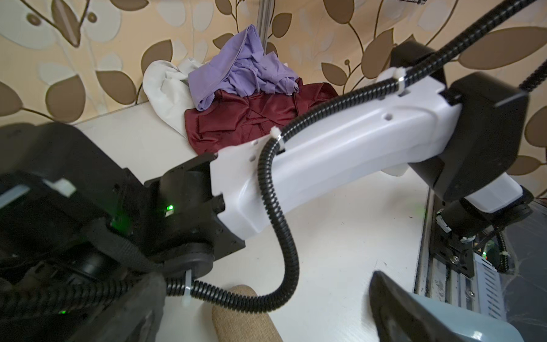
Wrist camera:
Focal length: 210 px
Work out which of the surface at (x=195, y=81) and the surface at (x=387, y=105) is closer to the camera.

The surface at (x=387, y=105).

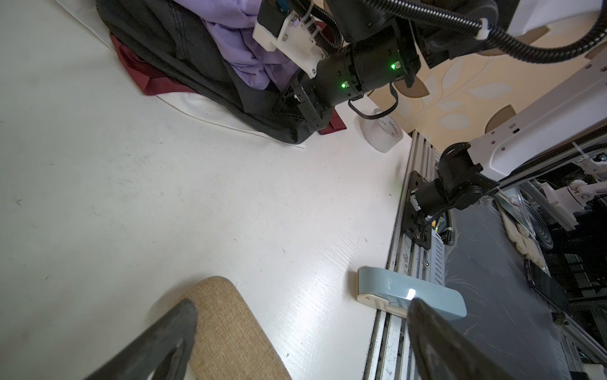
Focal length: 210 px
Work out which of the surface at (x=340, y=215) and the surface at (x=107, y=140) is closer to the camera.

The surface at (x=107, y=140).

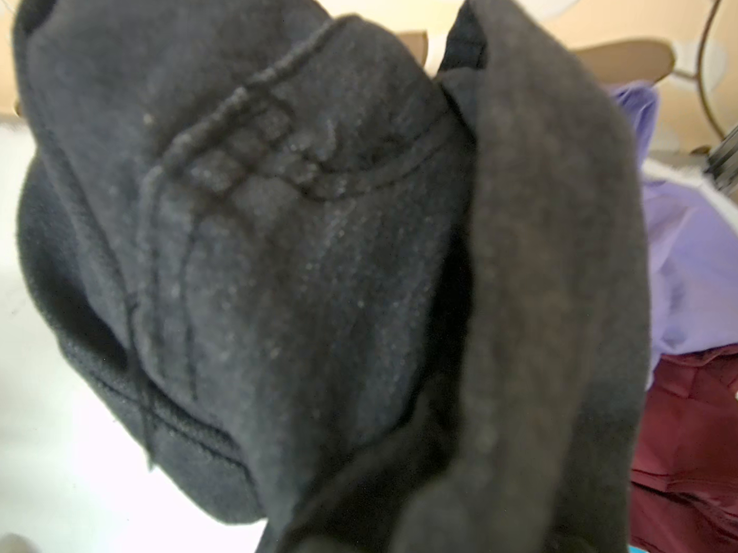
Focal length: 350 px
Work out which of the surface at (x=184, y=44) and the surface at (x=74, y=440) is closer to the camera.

The surface at (x=184, y=44).

